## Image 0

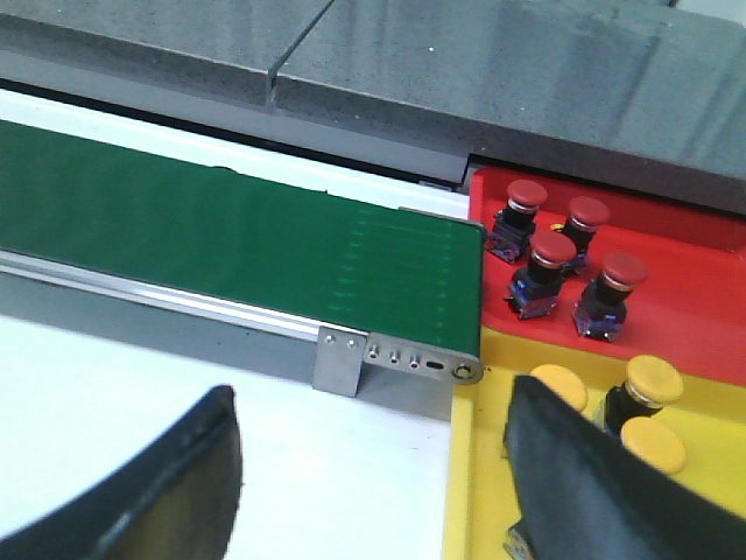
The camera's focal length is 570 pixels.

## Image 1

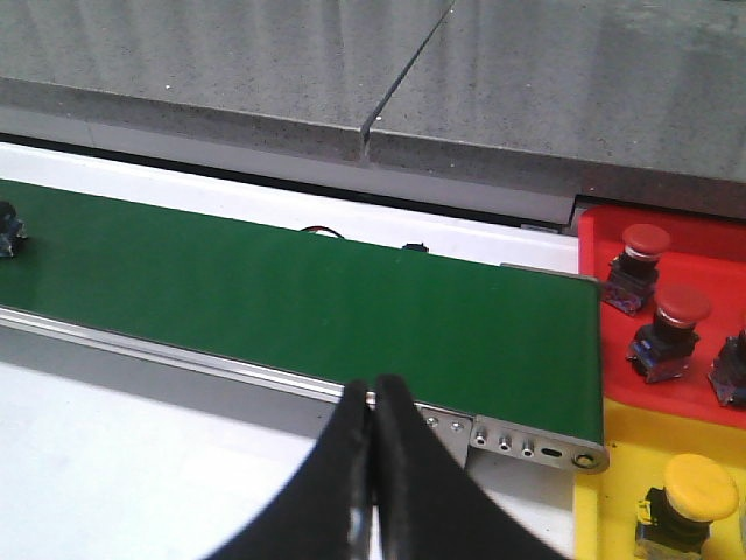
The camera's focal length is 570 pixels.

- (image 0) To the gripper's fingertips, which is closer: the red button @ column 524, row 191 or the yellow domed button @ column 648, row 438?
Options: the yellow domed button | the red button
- the yellow domed button
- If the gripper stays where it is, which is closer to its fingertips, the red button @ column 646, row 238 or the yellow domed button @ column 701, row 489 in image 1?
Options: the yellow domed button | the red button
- the yellow domed button
